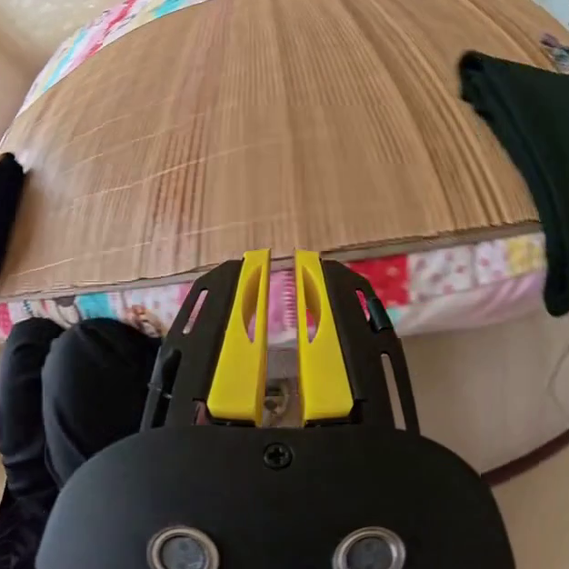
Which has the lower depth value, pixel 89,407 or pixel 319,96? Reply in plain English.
Pixel 89,407 is in front.
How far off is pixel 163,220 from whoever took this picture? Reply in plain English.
Pixel 163,220 sits about 28.0 cm away.
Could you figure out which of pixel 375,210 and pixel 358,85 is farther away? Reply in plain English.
Pixel 358,85, I'd say.
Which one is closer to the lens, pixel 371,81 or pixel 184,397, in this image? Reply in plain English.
I'd say pixel 184,397.
